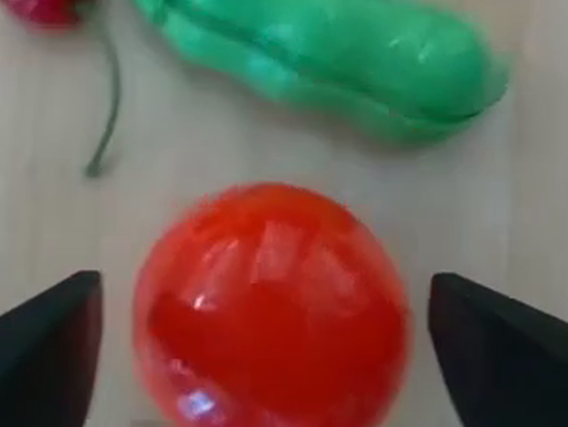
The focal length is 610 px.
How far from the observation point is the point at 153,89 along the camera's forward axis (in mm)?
145

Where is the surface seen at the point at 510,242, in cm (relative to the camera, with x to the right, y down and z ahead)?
(5.5, 0.7, 15.8)

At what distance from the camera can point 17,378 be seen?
68 millimetres

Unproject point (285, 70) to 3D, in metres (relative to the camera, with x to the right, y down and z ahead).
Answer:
(0.000, -0.029, 0.125)

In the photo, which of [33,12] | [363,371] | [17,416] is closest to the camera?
[17,416]

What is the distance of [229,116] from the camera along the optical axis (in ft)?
0.48

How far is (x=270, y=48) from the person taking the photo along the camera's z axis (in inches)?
4.88

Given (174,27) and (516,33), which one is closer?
(174,27)

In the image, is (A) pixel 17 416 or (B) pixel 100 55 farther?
(B) pixel 100 55

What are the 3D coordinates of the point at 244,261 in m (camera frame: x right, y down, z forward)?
(-0.007, 0.008, 0.101)

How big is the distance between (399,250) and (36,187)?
0.09 m

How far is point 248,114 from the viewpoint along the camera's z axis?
0.487 ft

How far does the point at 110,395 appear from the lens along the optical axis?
0.14 meters

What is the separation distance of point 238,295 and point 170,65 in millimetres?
70

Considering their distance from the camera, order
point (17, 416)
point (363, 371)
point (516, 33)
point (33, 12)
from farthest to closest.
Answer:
point (516, 33), point (33, 12), point (363, 371), point (17, 416)

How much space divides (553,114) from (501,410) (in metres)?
0.10

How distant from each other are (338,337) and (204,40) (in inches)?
2.60

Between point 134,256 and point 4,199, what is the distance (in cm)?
3.4

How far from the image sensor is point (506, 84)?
0.15 metres

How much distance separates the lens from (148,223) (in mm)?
144

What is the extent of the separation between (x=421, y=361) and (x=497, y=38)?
8.3 centimetres

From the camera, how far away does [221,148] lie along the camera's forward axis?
0.482 ft
